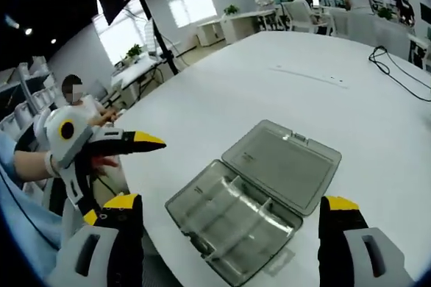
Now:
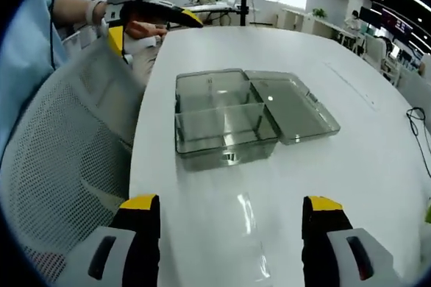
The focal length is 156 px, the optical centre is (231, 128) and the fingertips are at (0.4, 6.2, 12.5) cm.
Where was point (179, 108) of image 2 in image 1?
[202, 246]
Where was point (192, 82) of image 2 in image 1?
[184, 202]
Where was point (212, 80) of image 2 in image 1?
[200, 188]
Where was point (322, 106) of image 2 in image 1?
[313, 142]
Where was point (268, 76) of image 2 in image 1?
[244, 144]
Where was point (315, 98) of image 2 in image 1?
[303, 137]
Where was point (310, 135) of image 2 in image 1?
[322, 181]
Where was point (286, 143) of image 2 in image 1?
[309, 214]
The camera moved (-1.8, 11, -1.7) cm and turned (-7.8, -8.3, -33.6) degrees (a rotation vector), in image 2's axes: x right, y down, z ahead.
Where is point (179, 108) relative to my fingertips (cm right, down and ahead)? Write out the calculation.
In image 1: (202, 246)
Lens distortion: too large to triangulate
Depth by eye ≈ 20.1 cm
Right of the camera ≈ -7.1 cm
Down from the camera ≈ -2.7 cm
Offset = (right, down, depth) − fingertips = (-7.1, -2.7, 20.1) − (0.4, 6.2, 12.5) = (-7.5, -8.9, 7.6) cm
Between the fingers? no
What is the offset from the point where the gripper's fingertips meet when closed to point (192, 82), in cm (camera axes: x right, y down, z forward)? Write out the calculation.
In image 1: (184, 202)
Lens distortion: too large to triangulate
Depth by eye ≈ 25.7 cm
Right of the camera ≈ -6.8 cm
Down from the camera ≈ -8.1 cm
Offset = (right, down, depth) − fingertips = (-6.8, -8.1, 25.7) − (0.4, 6.2, 12.5) = (-7.2, -14.3, 13.2) cm
Between the fingers? no
